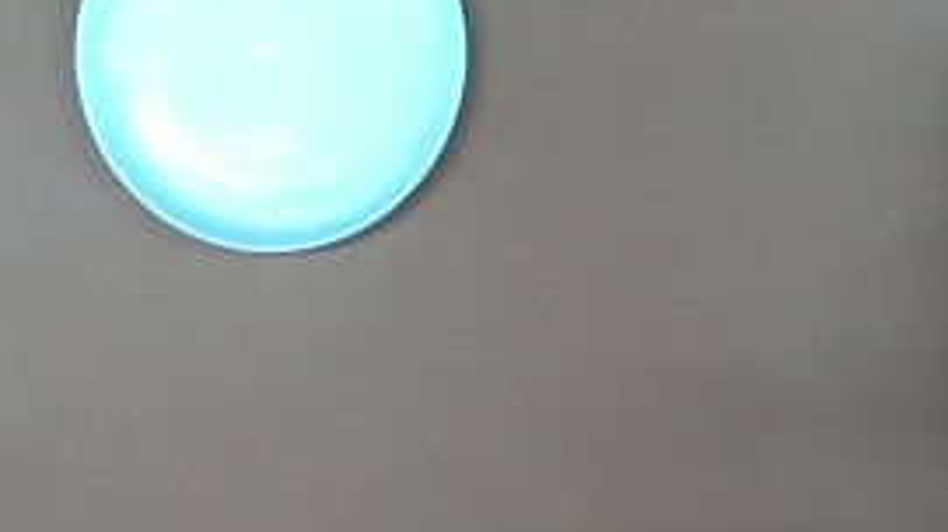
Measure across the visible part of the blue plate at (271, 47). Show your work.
Physical size ≈ 18.5 cm
Opposite edges: (78, 52), (467, 52)
Apparent size = 467 - 78 = 389 px
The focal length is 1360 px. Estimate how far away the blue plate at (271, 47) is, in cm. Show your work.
Distance = focal length × physical size / apparent size = 1360 × 18.5 / 389 = 64.7 cm
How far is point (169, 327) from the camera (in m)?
0.673
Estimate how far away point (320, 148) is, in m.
0.654
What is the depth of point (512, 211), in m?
0.662
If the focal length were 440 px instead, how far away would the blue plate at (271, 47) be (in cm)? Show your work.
Distance = focal length × physical size / apparent size = 440 × 18.5 / 389 = 20.9 cm
